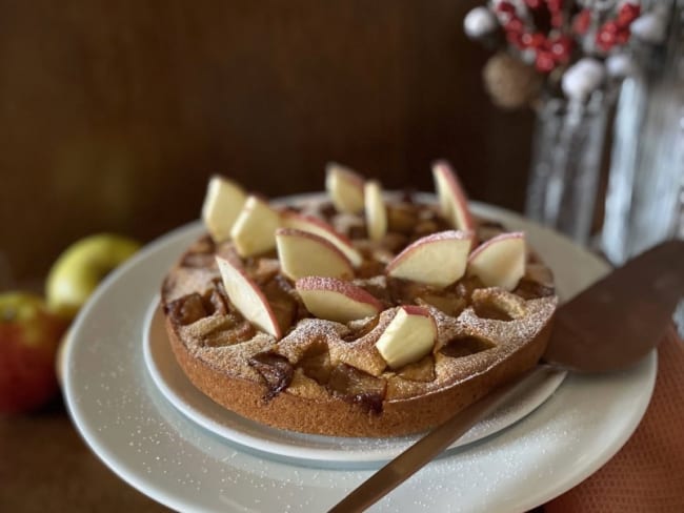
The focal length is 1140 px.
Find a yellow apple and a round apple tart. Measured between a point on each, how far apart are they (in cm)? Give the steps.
Yellow apple: at (84, 270), depth ≈ 90.3 cm
Round apple tart: at (354, 307), depth ≈ 68.1 cm
Offset in the image plane ≈ 21.2 cm
Depth offset = 90.3 - 68.1 = 22.2 cm
Distance = sqrt(offset in the image plane^2 + depth offset^2) = sqrt(21.2^2 + 22.2^2) = 30.7 cm
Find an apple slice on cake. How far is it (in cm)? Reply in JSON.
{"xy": [337, 299], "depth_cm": 67.7}
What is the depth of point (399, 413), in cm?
63.6
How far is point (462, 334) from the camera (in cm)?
66.9
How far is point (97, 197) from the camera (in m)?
0.955
